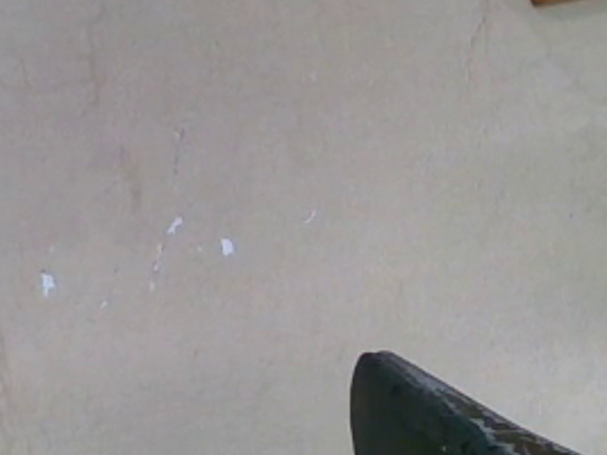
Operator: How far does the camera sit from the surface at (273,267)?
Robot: around 15.2 inches
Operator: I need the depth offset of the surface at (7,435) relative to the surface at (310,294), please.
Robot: around -2.1 inches
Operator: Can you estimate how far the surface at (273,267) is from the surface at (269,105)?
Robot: around 2.6 inches
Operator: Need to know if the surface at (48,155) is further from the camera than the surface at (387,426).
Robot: yes
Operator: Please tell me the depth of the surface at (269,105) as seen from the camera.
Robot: around 15.7 inches
